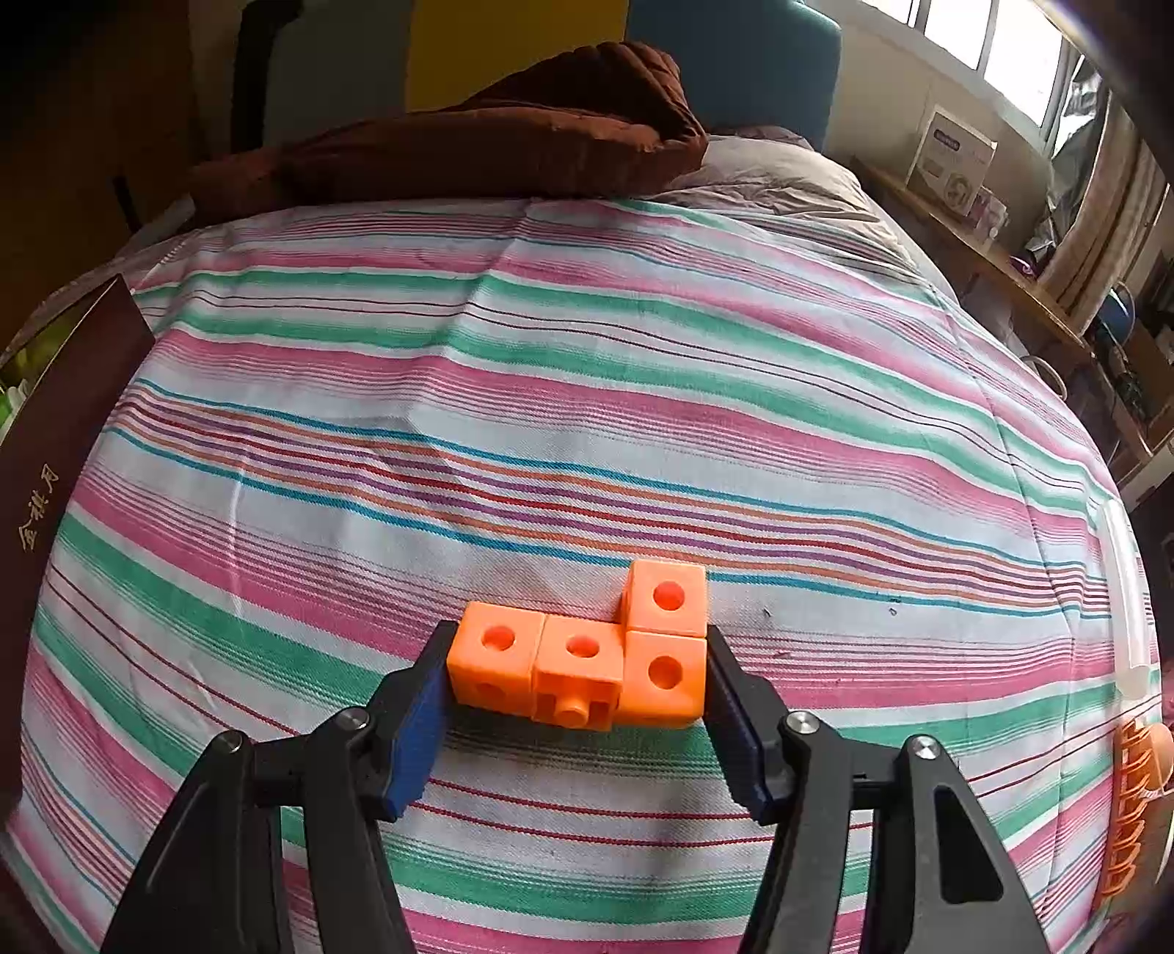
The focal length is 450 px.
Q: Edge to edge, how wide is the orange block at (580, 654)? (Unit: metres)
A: 0.019 metres.
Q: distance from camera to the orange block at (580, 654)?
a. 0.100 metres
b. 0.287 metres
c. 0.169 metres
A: a
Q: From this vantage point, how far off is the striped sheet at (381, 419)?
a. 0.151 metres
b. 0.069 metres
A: a
